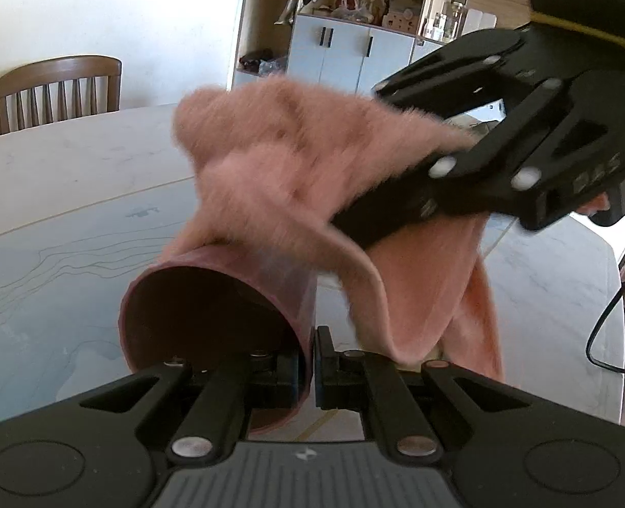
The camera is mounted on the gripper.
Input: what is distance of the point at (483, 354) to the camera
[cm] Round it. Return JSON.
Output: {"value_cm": 15}
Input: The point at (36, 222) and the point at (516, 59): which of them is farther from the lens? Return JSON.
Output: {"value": "point at (36, 222)"}
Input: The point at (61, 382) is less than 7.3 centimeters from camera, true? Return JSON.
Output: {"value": false}
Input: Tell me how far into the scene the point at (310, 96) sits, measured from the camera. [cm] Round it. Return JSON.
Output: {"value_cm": 12}
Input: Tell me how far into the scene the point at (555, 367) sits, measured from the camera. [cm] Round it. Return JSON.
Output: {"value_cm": 26}
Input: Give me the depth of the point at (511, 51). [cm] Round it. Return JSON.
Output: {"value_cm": 15}
